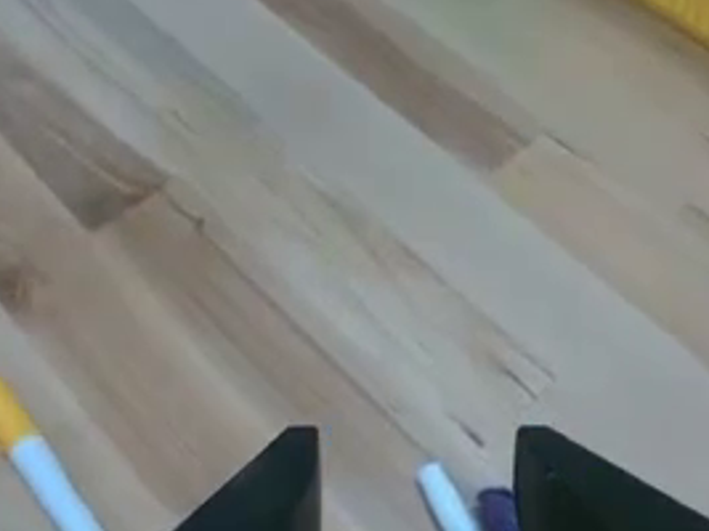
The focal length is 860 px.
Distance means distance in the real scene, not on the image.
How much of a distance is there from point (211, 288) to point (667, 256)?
175 millimetres

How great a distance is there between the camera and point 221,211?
34.4cm

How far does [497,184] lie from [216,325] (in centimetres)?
12.7

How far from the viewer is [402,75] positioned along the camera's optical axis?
1.256 feet

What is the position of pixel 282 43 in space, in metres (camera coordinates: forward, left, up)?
(0.393, 0.033, 0.100)

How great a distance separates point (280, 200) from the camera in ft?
1.137

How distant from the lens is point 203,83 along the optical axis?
0.380 meters

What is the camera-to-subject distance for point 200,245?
1.099ft

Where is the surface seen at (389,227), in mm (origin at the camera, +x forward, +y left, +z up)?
(341, -13, 15)

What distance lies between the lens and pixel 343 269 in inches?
12.98

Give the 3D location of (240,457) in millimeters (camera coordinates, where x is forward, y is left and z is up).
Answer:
(290, 39, -66)

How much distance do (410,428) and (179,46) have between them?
207mm

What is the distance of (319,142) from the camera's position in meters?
0.363

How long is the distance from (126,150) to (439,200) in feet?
0.432

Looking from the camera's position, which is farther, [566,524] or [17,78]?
[17,78]

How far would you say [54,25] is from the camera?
0.398m

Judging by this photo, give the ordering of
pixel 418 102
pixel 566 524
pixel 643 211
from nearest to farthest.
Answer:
pixel 566 524
pixel 643 211
pixel 418 102

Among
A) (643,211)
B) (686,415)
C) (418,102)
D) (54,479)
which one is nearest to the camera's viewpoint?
(54,479)

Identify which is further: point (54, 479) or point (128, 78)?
point (128, 78)

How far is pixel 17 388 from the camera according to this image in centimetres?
30.2

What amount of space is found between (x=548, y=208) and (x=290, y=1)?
0.159m

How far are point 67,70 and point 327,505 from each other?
0.748ft

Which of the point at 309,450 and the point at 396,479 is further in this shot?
the point at 396,479
